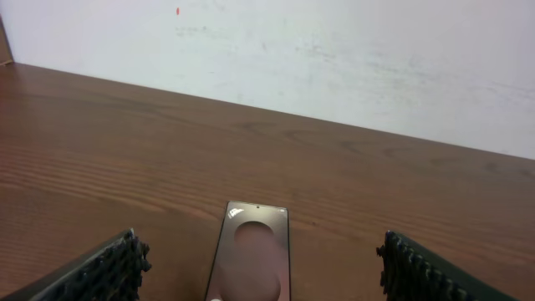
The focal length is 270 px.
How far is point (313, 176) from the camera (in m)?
0.429
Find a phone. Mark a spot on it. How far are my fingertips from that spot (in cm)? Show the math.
Where the fingertips would meet: at (266, 247), depth ~ 9.5 cm
Phone: at (249, 275), depth ~ 26.7 cm
Ahead = object depth - fingertip depth = 26.7 - 9.5 = 17.2 cm
Right of the fingertips ~ -1.9 cm
Down from the fingertips ~ 8.9 cm
Straight-line distance = sqrt(ahead**2 + right**2 + down**2) = sqrt(17.2**2 + (-1.9)**2 + 8.9**2) = 19.5 cm
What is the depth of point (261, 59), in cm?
55.2
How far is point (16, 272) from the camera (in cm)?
22.8
